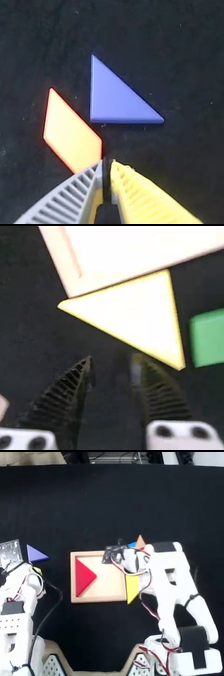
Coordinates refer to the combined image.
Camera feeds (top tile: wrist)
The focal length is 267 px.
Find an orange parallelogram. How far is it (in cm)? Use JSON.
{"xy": [71, 132], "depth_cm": 17.1}
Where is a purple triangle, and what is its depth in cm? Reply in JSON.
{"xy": [115, 99], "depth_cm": 18.3}
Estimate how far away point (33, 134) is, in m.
0.176
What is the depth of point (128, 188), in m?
0.113
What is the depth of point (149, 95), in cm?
19.2
